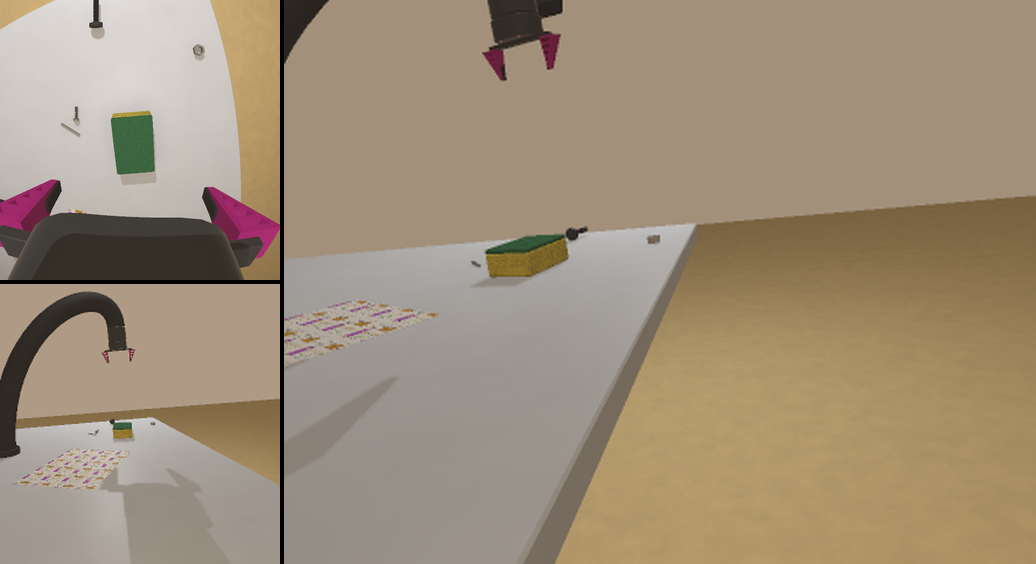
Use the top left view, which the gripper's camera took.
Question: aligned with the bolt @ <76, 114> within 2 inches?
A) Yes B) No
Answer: B

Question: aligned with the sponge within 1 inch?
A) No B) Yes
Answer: A

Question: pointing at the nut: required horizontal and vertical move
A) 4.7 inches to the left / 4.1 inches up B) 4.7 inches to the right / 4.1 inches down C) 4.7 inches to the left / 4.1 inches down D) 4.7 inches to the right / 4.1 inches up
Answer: D

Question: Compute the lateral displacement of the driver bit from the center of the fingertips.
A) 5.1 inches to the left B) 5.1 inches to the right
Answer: A

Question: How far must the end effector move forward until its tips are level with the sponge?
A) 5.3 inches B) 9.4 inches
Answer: B

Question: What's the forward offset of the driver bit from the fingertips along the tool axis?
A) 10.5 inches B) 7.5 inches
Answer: A

